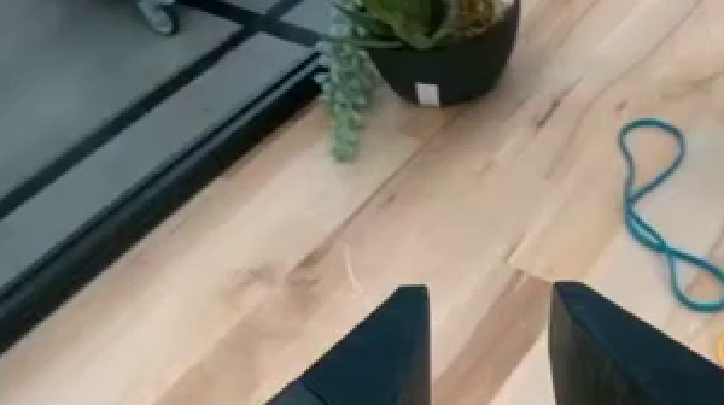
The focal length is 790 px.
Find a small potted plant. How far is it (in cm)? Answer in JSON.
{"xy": [428, 6], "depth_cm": 43.0}
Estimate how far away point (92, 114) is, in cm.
212.0
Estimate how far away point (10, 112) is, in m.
2.194
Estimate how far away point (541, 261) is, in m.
0.389
